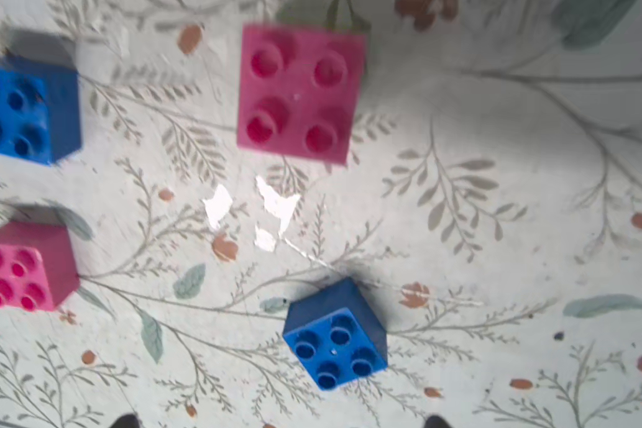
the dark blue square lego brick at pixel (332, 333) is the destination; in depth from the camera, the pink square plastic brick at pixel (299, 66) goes farther
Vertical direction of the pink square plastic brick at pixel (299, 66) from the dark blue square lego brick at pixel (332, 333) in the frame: up
